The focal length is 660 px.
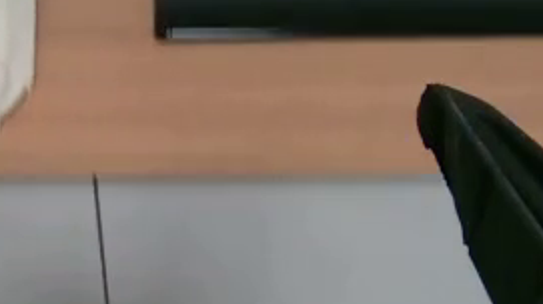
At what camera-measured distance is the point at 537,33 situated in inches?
16.44

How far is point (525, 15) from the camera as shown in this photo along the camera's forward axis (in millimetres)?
427

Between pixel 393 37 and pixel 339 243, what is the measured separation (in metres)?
0.130

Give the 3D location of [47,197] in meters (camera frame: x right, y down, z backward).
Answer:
(-0.128, 0.026, -0.362)

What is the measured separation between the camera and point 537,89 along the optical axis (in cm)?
38.5

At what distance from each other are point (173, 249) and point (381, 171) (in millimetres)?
145

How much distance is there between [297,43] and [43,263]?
0.214 meters

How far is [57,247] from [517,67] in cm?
28.8

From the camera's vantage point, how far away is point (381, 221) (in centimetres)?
41.6

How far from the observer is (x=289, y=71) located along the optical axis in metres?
0.365

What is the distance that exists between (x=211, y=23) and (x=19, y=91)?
4.80 inches

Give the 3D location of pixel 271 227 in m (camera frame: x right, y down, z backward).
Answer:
(-0.002, 0.045, -0.412)

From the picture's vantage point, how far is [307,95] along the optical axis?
1.163 ft

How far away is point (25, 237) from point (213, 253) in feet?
0.395

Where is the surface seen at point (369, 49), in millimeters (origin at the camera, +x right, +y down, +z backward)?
(53, -59, -387)

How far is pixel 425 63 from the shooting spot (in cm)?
38.5

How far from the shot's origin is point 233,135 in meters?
0.335

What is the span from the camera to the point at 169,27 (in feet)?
1.237
